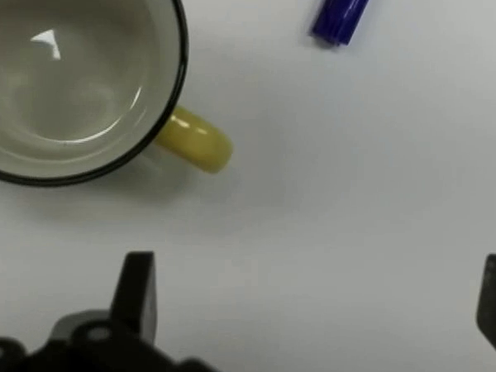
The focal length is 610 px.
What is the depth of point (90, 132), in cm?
27.6
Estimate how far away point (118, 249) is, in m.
0.295
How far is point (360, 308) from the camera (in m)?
0.318
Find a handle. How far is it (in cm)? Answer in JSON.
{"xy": [197, 140], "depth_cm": 22.7}
